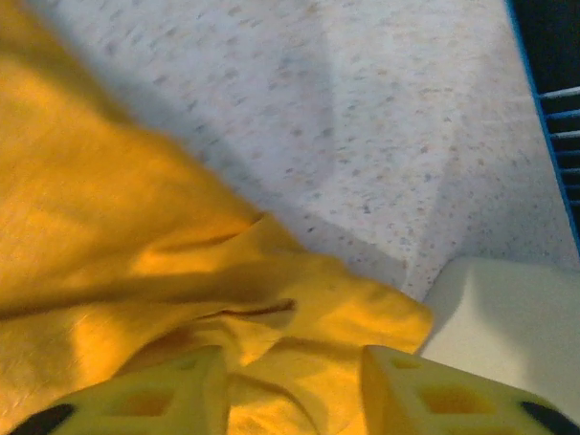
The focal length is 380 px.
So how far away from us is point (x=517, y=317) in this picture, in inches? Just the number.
6.6
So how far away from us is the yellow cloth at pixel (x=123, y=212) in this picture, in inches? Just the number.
3.8
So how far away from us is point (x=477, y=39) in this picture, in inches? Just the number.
8.3
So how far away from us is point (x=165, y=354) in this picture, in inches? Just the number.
4.0
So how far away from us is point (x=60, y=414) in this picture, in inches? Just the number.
2.4
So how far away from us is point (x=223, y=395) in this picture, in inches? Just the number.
3.5
